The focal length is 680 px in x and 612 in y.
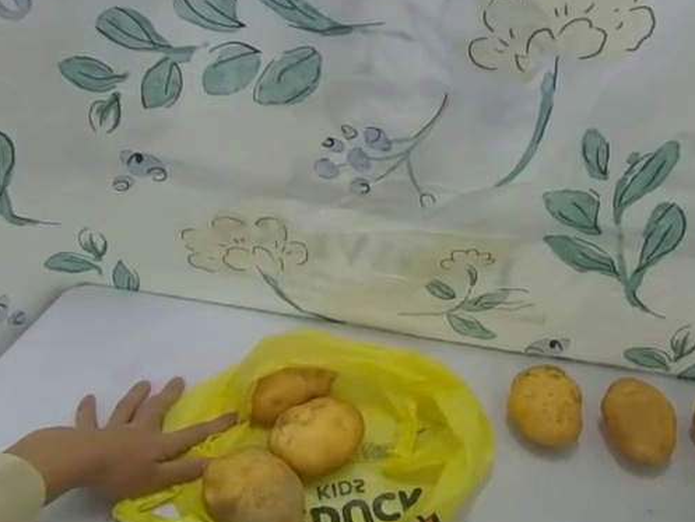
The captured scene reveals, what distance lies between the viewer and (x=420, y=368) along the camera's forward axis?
60.4 cm

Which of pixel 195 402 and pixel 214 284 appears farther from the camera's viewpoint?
pixel 214 284

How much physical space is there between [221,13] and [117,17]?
0.085 m

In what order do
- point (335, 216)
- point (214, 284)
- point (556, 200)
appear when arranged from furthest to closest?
point (214, 284)
point (335, 216)
point (556, 200)

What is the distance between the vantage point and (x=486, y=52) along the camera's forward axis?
50.8 cm

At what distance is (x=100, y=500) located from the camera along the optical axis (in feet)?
1.821

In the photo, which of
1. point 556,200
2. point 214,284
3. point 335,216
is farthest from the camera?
point 214,284

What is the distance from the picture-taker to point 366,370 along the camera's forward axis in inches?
24.77

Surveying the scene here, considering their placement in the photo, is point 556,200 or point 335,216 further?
point 335,216

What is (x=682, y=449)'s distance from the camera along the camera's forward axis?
2.055 feet

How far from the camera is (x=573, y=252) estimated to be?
2.006 ft

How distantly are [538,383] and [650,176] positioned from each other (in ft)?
0.754

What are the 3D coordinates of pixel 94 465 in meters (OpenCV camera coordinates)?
(-0.180, 0.163, 0.515)

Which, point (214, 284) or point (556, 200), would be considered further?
point (214, 284)

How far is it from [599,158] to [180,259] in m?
0.435

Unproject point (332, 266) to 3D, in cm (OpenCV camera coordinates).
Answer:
(-1.3, 0.6, 68.7)

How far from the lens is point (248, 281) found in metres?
0.730

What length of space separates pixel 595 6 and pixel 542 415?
38.2 cm

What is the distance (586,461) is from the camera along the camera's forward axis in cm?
61.2

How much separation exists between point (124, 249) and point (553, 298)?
0.449 metres

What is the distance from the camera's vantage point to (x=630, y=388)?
2.056 ft

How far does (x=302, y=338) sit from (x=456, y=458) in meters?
0.188

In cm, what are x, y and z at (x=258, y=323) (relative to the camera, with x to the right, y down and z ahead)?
(-9.8, 7.8, 78.2)
